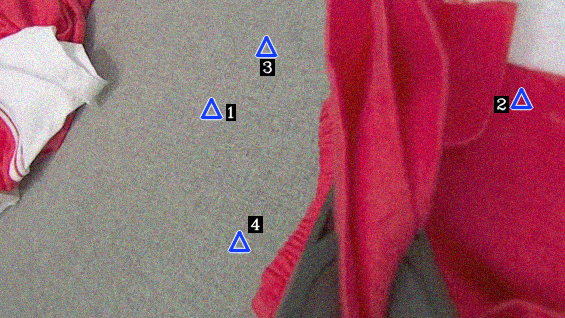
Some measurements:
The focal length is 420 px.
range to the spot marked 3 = 25.2 centimeters
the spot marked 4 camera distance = 21.5 centimeters
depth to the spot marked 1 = 25.6 centimeters
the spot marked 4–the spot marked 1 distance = 8.3 centimeters
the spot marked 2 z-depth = 14.0 centimeters
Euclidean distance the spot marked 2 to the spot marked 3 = 15.5 centimeters
